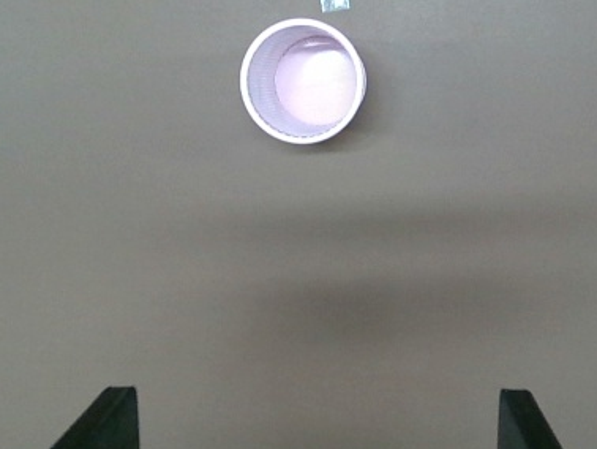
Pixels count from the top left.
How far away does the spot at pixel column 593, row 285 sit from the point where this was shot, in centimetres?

That's 53.1 cm.

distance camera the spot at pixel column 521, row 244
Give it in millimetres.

533 mm from the camera.

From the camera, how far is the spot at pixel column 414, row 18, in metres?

Looks like 0.503 m.

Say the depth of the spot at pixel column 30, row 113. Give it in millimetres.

Looks like 577 mm.

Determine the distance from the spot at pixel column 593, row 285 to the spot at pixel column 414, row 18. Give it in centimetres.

Somewhere around 28.5 cm.

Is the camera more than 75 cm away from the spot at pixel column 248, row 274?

no

